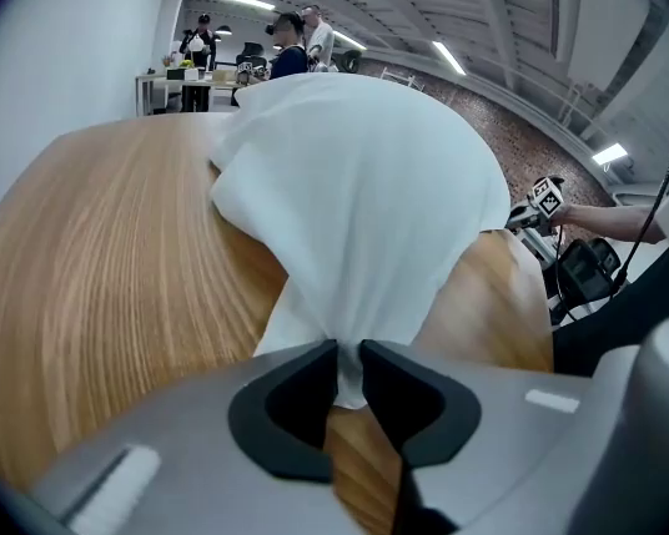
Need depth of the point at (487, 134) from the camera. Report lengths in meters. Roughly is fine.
About 2.88m.
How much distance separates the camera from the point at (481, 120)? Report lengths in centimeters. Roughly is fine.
About 284cm.
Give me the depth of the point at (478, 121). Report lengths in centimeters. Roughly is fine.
About 289cm.
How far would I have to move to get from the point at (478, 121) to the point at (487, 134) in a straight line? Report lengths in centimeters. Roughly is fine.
About 37cm.
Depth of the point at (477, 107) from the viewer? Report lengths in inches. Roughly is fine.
About 109in.
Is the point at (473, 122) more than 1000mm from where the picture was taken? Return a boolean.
True
